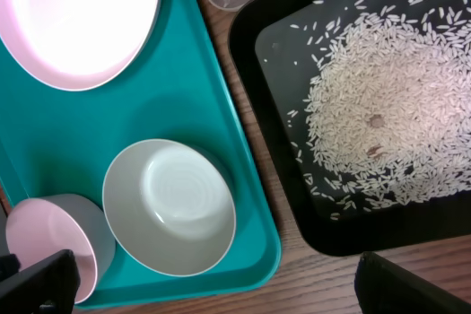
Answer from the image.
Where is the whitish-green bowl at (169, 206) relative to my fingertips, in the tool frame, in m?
0.047 m to the left, 0.091 m down and 0.172 m forward.

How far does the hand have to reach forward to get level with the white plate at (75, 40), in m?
0.223 m.

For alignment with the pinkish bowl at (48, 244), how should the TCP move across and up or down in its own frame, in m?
0.202 m to the left and 0.165 m down.

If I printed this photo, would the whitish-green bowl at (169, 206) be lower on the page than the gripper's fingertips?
No.

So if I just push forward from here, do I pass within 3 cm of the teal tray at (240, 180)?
No.

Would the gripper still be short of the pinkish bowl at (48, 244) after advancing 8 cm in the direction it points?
Yes.

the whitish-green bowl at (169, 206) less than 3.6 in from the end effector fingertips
No.

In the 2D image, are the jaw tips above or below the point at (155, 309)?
Above.

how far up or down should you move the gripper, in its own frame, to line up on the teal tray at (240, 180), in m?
0.053 m down.

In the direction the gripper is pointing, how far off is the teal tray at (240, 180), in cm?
15.7 cm.

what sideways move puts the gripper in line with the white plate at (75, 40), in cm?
13.4 cm to the left.

